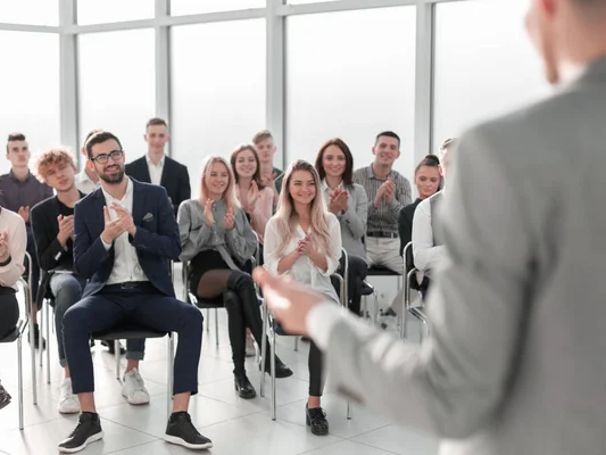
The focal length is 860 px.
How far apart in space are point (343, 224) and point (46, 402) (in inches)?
82.9

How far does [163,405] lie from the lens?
4.40m

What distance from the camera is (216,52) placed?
851 cm

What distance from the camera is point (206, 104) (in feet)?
28.3

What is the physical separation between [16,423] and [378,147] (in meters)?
3.18

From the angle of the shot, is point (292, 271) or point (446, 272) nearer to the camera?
point (446, 272)

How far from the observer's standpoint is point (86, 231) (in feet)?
13.6

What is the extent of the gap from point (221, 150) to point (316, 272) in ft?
14.5

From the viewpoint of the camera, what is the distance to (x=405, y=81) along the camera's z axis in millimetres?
7177

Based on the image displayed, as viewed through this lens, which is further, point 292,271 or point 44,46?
point 44,46

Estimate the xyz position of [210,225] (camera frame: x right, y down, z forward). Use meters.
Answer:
(-0.52, -0.01, 4.89)

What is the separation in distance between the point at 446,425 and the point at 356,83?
6801 millimetres

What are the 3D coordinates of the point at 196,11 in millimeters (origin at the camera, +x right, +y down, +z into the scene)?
(-1061, -2138, 8556)

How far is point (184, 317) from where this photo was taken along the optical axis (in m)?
3.96

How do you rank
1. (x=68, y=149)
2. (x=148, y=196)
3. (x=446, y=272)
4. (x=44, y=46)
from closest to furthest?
(x=446, y=272) < (x=148, y=196) < (x=68, y=149) < (x=44, y=46)

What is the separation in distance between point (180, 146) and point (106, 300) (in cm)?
503

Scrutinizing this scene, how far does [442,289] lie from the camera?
2.66 feet

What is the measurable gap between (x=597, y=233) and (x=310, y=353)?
3.49 m

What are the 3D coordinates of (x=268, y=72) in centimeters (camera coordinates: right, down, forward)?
(-32, -145, 803)

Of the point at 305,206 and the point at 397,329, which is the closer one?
the point at 305,206

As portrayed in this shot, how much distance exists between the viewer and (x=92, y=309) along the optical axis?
12.9 feet

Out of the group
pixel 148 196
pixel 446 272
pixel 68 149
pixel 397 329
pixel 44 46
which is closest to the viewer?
pixel 446 272

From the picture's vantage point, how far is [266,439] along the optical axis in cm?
388
